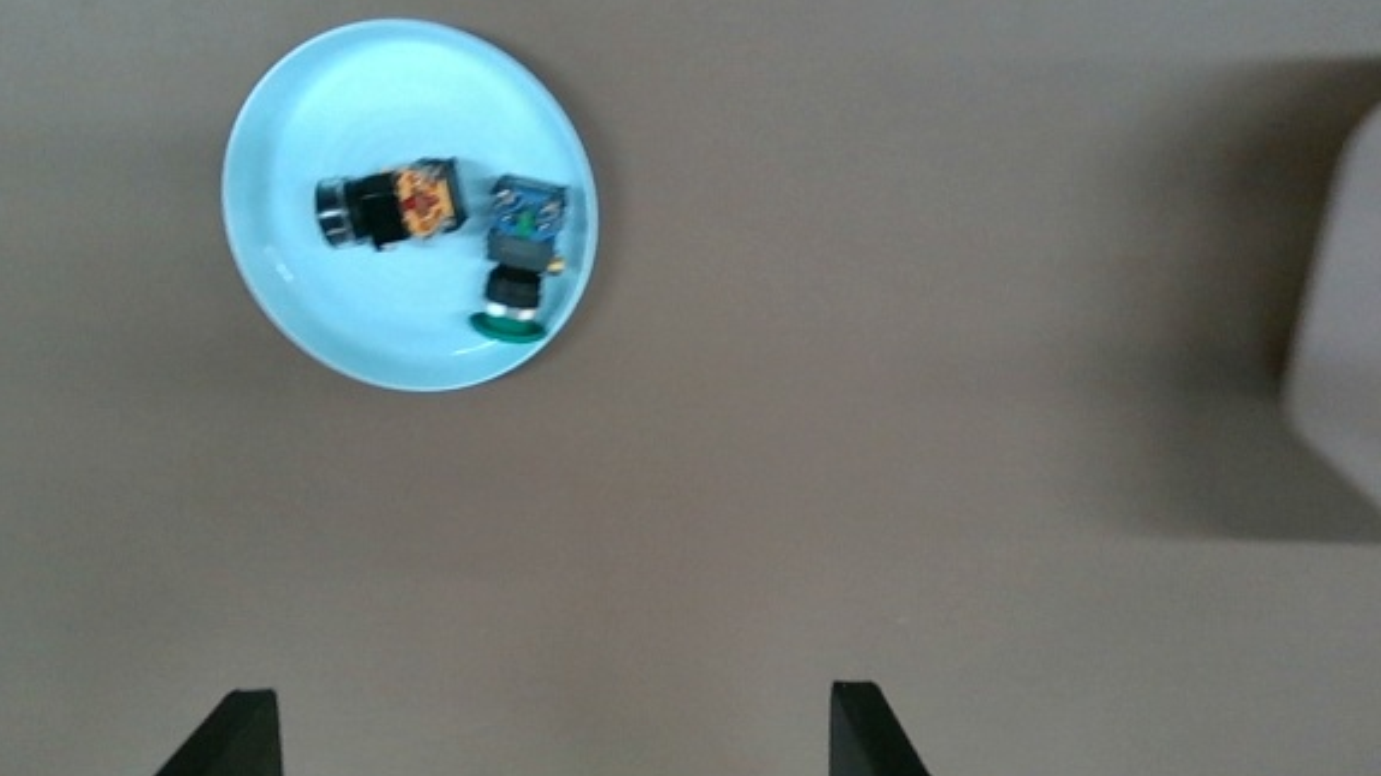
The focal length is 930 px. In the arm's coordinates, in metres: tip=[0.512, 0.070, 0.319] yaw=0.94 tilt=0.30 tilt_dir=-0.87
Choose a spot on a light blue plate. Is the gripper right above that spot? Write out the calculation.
Light blue plate: at (380, 94)
Where the gripper would land: (645, 230)
Gap right in the image ~ -0.129 m
Gap up in the image ~ 0.069 m
Image right, in the arm's axes = (cos(yaw), sin(yaw)) = (cos(0.94), sin(0.94)) = (0.590, 0.808)
Image up, in the arm's axes = (-sin(yaw), cos(yaw)) = (-0.808, 0.590)
Move = gap right * image right + gap up * image up = -0.129 * (0.590, 0.808) + 0.069 * (-0.808, 0.590) = (-0.132, -0.064) m
New position = tip + move = (0.512, 0.070) + (-0.132, -0.064) = (0.380, 0.006) m
Distance to move = sqrt((-0.132)**2 + (-0.064)**2) = 0.147 m
Lined up (within 0.02 m)? 0.147 >= 0.02, so no
